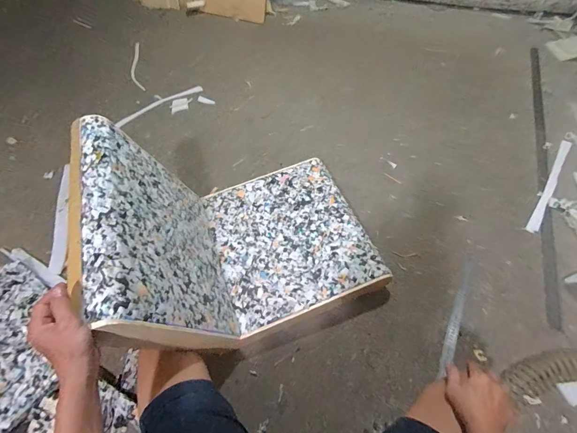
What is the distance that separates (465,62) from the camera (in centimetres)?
160.5

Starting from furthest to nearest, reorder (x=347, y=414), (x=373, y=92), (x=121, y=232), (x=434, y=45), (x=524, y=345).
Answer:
(x=434, y=45), (x=373, y=92), (x=524, y=345), (x=347, y=414), (x=121, y=232)

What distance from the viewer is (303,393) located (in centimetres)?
78.8

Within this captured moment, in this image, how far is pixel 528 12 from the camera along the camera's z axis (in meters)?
1.81

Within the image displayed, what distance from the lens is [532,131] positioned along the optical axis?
1.28 m

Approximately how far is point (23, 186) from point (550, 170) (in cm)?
206.3

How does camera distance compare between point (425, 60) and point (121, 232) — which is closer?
point (121, 232)

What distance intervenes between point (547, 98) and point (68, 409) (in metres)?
1.98

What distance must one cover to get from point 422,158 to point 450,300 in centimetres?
58.8

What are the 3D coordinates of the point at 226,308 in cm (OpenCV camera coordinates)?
(-16.5, 24.6, 79.9)

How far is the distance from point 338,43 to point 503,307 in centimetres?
164.2

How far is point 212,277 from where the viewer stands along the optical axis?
81.2 centimetres

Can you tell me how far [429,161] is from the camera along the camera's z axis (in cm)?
121.6

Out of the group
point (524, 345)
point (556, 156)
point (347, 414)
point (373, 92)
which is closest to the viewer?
point (347, 414)

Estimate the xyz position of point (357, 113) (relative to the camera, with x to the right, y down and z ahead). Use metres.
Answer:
(0.327, -0.486, 1.414)

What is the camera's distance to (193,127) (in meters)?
1.41

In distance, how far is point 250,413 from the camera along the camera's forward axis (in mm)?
774

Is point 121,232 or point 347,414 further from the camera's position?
point 347,414

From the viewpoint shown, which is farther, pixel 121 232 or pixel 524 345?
pixel 524 345

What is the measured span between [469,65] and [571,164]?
747 millimetres

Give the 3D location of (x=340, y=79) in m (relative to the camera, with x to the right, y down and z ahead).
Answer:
(0.284, -0.744, 1.625)

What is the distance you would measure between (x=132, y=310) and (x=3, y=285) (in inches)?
29.49

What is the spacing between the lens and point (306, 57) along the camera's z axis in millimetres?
1825
